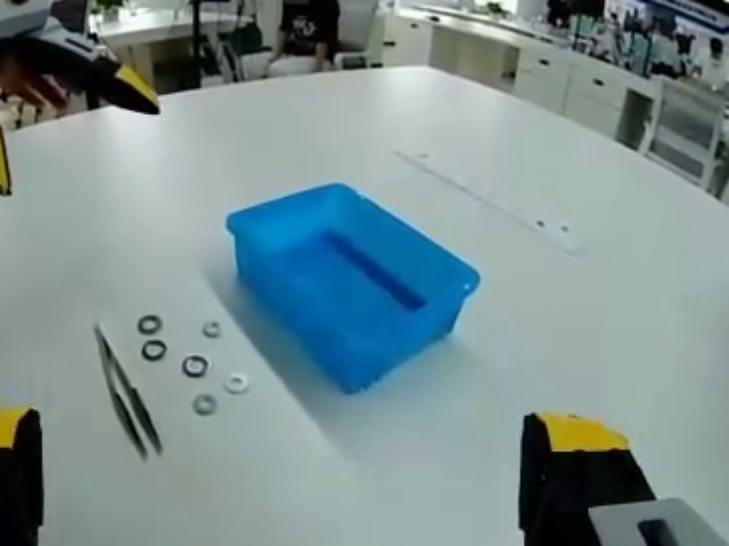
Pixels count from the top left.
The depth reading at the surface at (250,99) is 0.74m.
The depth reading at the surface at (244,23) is 2.10m.
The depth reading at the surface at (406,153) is 0.59m.
